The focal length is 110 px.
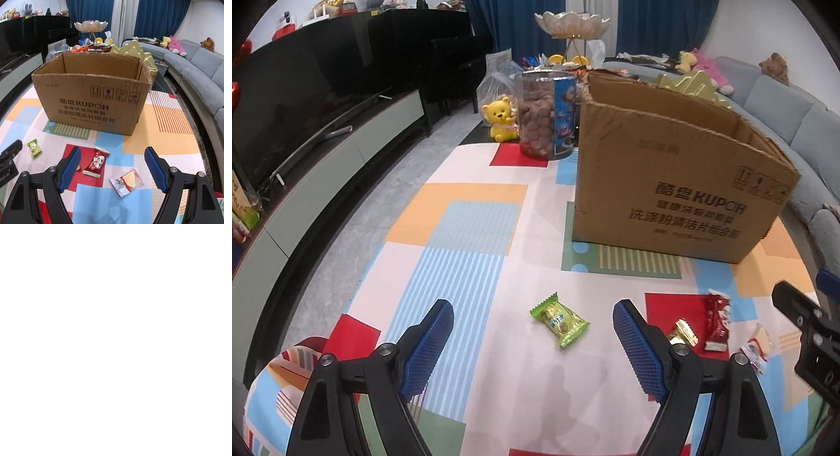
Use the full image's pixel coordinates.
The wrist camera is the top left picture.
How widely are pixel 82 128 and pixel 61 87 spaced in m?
0.124

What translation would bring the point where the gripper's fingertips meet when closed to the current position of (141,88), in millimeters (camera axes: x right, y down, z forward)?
(42, -80, 27)

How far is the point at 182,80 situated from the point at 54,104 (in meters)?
1.315

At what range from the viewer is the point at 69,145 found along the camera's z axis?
0.733 ft

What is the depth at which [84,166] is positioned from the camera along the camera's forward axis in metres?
0.193

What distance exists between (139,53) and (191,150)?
0.362 m

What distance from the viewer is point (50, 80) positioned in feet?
0.543

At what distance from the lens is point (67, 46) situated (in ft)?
1.791

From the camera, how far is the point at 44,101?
0.685 feet

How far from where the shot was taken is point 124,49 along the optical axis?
1.112ft

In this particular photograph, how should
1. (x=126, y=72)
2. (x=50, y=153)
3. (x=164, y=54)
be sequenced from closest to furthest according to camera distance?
(x=50, y=153), (x=126, y=72), (x=164, y=54)

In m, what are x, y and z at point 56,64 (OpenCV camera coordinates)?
(-0.152, -0.135, 0.244)

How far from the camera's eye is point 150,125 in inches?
11.23

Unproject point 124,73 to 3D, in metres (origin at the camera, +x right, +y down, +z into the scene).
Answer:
(0.035, -0.110, 0.286)

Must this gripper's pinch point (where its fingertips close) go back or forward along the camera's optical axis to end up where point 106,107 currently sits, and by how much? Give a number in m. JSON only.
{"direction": "forward", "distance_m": 0.067}

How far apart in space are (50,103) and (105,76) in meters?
0.146

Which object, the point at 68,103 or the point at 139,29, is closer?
the point at 68,103

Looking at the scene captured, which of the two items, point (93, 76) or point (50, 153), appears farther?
point (50, 153)

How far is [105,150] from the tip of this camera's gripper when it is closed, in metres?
0.091

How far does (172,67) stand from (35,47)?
2165mm

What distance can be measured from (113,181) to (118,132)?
116 millimetres

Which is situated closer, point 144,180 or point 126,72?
point 144,180

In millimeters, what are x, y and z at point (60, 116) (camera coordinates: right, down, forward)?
(-126, 8, 238)

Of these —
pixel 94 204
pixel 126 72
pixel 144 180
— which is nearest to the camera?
pixel 94 204

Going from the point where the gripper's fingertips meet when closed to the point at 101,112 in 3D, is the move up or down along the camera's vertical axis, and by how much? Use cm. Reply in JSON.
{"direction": "up", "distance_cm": 4.3}

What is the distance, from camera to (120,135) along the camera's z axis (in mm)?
256

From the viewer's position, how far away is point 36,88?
0.599 feet
